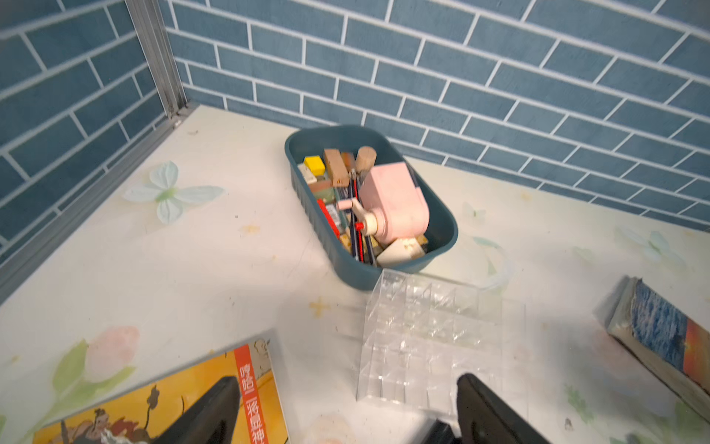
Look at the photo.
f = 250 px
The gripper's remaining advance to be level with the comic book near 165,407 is 56 mm.
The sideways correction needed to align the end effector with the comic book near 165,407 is 143 mm left.
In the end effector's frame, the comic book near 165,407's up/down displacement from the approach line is 111 mm down.
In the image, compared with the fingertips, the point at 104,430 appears lower.
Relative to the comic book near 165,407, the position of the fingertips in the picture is higher.
